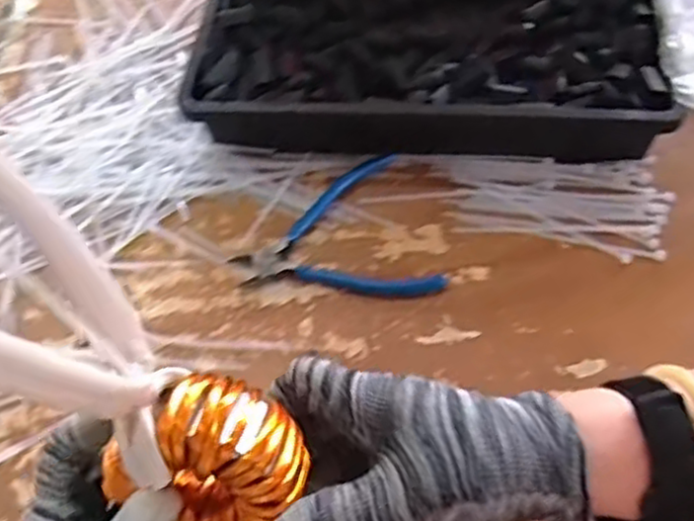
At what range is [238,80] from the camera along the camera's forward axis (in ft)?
1.762

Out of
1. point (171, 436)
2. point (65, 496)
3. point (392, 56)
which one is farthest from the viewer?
point (392, 56)

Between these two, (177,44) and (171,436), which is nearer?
(171,436)

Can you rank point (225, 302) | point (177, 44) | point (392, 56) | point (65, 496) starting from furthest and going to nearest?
point (177, 44) > point (392, 56) > point (225, 302) > point (65, 496)

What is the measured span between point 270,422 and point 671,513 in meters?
0.167

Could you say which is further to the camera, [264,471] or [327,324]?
[327,324]

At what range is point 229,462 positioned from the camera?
0.269 meters

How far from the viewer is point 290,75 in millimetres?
538

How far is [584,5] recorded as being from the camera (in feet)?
1.845

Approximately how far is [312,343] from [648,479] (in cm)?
25.3

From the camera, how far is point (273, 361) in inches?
18.67

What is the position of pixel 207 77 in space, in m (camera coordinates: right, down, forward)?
(-0.105, -0.139, 0.532)

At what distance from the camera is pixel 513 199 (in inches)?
20.62

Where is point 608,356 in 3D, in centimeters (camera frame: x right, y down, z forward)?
(17.4, 6.3, 45.5)

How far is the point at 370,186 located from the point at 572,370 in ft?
0.669

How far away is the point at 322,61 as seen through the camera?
1.828 ft

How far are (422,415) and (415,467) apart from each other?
0.020 m

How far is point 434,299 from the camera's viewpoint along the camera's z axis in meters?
0.487

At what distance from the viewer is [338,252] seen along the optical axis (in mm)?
515

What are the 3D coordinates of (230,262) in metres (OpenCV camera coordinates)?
(-0.084, 0.001, 0.514)

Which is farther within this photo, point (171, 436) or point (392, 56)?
point (392, 56)

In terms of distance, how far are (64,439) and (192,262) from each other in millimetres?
222

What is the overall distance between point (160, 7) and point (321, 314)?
0.374 m
